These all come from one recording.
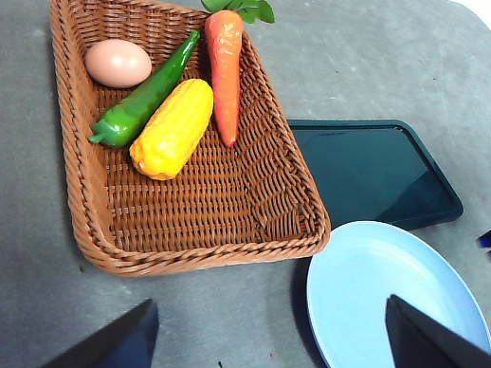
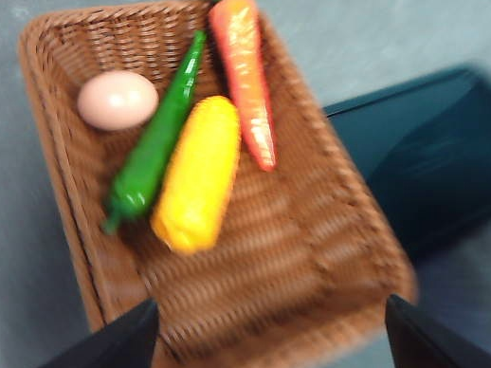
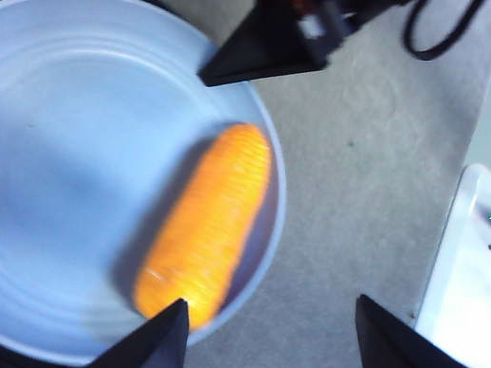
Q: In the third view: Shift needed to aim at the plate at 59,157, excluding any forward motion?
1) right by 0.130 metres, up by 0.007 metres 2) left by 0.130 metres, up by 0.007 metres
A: 2
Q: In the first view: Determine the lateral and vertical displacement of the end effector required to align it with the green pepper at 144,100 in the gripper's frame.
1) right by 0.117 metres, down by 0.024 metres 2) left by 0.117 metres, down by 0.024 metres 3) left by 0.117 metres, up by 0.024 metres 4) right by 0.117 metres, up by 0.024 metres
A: 3
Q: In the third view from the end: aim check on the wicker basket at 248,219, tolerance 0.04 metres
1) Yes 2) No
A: 2
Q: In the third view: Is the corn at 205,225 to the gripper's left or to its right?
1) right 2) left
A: 2
